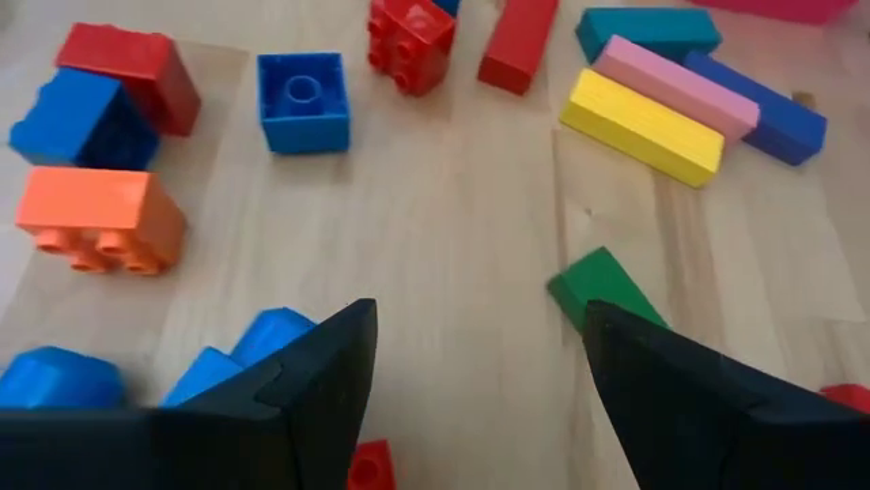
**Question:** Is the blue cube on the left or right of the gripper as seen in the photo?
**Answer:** left

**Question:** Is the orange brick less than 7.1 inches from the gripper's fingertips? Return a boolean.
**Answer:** true

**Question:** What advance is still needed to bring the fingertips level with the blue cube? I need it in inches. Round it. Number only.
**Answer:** 3

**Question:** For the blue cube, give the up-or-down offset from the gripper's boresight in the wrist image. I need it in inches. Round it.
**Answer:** up: 2

